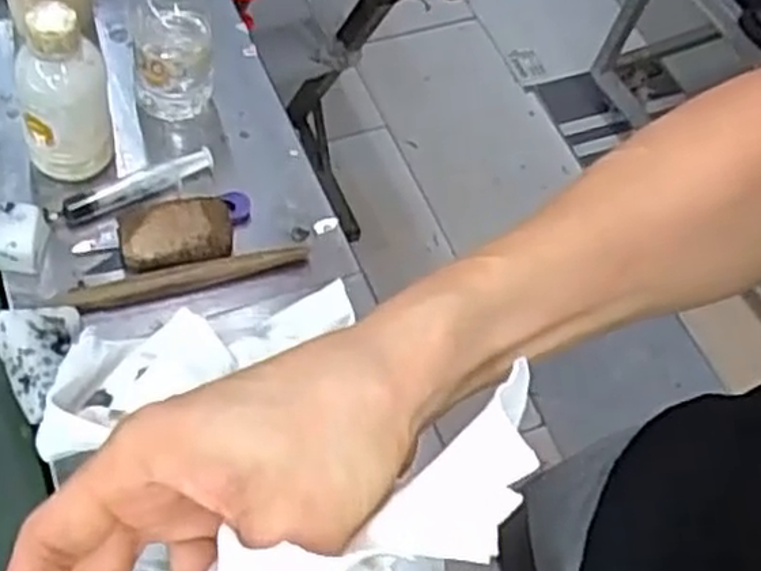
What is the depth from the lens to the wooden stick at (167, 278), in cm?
59.2
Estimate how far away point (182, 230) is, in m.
0.589
